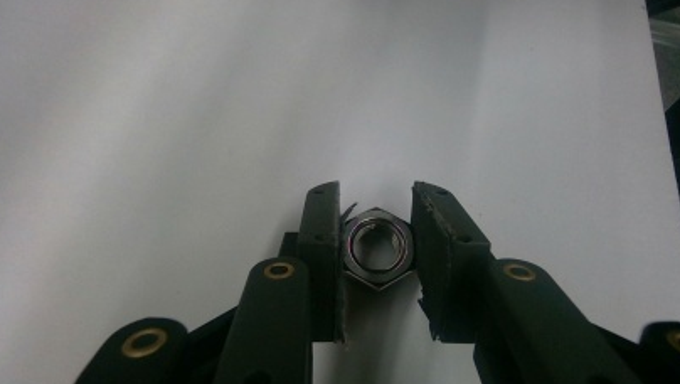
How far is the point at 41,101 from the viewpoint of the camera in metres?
0.126

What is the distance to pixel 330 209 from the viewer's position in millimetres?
85

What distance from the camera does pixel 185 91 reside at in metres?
0.132

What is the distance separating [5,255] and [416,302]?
11.7 cm

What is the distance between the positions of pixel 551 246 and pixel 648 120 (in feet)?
0.242

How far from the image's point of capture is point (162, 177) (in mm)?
118

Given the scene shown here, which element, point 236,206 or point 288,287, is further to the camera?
point 236,206

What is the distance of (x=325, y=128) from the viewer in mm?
130

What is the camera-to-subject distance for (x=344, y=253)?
0.086 m

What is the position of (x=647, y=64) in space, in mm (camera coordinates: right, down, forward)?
(131, -54, 152)

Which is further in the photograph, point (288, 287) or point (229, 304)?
point (229, 304)

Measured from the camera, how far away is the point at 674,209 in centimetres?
12.5

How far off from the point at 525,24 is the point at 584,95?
41mm

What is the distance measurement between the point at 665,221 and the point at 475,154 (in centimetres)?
6.8

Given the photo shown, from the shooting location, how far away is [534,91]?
14.3 centimetres

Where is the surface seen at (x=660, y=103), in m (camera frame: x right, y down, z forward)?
(0.130, -0.036, 0.145)
